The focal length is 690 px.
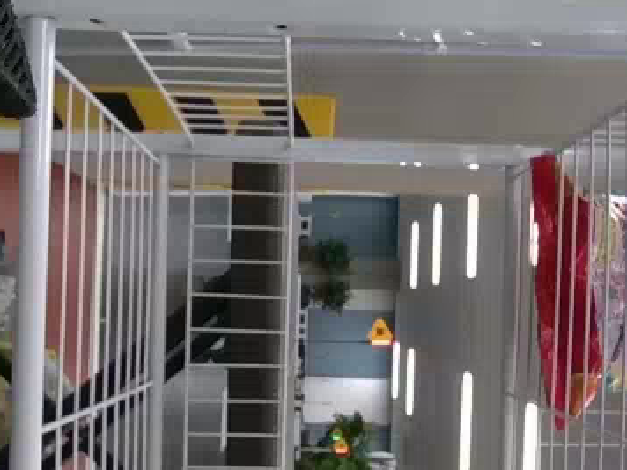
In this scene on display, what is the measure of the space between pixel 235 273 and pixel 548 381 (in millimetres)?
232

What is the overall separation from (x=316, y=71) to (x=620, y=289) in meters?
1.237

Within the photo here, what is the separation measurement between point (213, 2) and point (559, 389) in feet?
0.980

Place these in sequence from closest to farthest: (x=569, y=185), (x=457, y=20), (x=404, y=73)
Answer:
(x=457, y=20) < (x=569, y=185) < (x=404, y=73)

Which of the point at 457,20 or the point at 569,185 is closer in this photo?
the point at 457,20

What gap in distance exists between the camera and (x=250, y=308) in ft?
1.670

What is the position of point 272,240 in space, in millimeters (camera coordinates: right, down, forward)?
(-30, 5, 514)

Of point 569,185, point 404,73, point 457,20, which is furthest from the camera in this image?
point 404,73

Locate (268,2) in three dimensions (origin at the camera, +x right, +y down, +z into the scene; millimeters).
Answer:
(-17, -89, 276)

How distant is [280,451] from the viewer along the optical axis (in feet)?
1.617

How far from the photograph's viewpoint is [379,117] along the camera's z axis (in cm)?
157.1

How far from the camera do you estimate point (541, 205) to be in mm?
436

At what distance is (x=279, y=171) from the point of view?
0.524 meters

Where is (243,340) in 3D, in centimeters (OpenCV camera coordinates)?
(-5.1, 7.8, 50.7)

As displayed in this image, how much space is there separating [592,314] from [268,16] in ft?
0.874

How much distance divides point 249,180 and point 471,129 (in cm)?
113.1

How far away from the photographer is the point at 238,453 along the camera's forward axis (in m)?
0.500

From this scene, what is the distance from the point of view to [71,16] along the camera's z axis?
0.908 ft

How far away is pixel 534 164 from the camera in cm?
43.7

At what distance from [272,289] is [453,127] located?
1.147 meters

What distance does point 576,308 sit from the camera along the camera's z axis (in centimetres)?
41.3

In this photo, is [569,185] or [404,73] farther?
[404,73]
